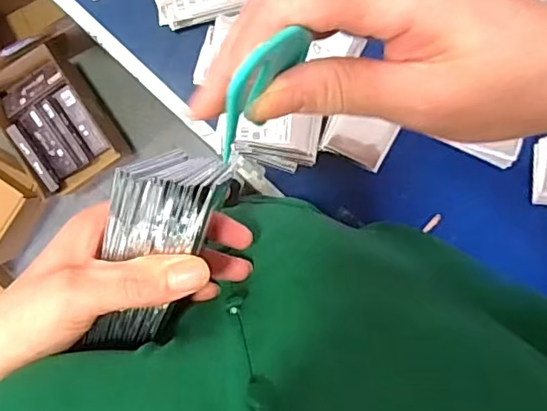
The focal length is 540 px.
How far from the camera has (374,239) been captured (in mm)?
419

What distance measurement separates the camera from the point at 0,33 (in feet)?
4.37

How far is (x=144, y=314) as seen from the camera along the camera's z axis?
259 mm

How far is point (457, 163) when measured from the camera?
73.7 centimetres

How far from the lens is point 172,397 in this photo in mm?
211

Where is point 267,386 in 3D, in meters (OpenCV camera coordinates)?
(-0.005, 0.064, 0.213)

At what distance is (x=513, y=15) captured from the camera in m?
0.19

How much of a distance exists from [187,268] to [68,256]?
0.204 ft

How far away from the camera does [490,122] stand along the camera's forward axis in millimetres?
206

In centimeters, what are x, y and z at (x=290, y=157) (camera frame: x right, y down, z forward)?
(1.4, -6.3, 70.0)

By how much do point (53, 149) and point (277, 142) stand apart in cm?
67.6

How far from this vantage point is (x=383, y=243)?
1.339ft

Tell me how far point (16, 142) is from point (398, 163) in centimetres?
81.1

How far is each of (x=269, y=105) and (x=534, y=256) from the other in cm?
63.0

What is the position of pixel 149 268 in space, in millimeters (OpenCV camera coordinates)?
(-56, 28, 241)

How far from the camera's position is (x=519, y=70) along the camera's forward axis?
19.1 cm

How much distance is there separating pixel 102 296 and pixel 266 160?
1.567 feet

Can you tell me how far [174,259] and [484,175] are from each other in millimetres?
577
